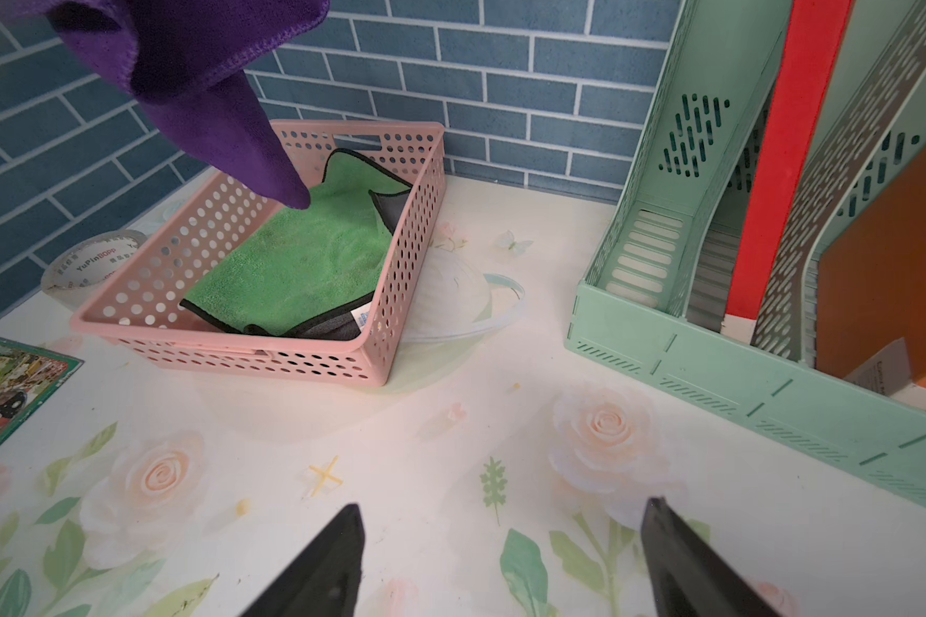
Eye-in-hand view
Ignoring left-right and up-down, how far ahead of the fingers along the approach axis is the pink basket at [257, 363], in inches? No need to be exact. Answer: Approximately 8 inches.
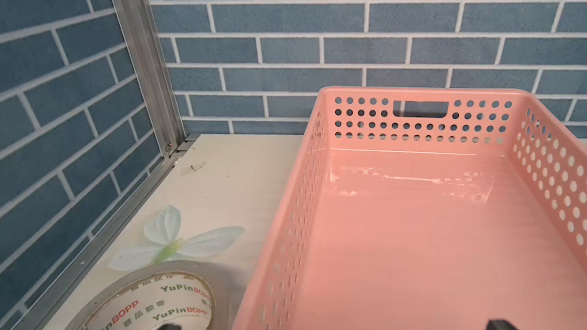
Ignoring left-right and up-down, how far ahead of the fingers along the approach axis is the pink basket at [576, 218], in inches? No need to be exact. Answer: Approximately 6 inches.
